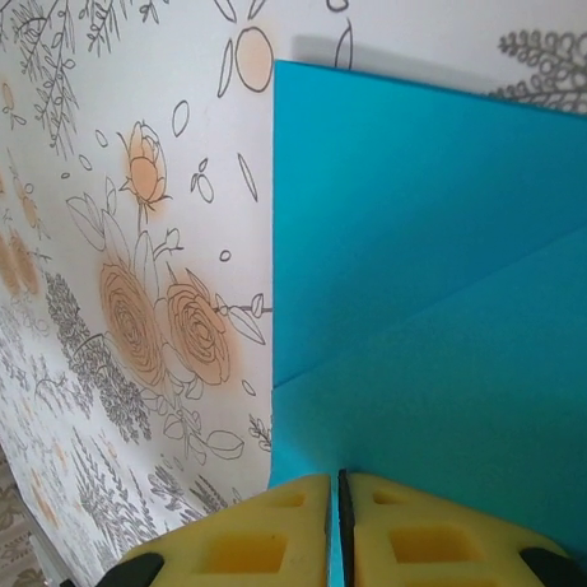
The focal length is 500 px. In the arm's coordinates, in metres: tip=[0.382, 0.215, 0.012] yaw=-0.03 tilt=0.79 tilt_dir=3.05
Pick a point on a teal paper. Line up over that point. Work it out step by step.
Teal paper: pixel (507, 279)
Where the gripper would land: (347, 490)
Error right in the image ~ 0.027 m
Error up in the image ~ 0.050 m
Image right, in the arm's axes = (cos(yaw), sin(yaw)) = (cos(-0.03), sin(-0.03)) = (1.000, -0.030)
Image up, in the arm's axes = (-sin(yaw), cos(yaw)) = (0.030, 1.000)
Move = error right * image right + error up * image up = 0.027 * (1.000, -0.030) + 0.050 * (0.030, 1.000) = (0.029, 0.049) m
Goal = tip + move = (0.382, 0.215) + (0.029, 0.049) = (0.411, 0.264) m
Length of the move = sqrt(0.029**2 + 0.049**2) = 0.057 m
Lined up before moving (within 0.02 m)? 0.057 >= 0.02, so no
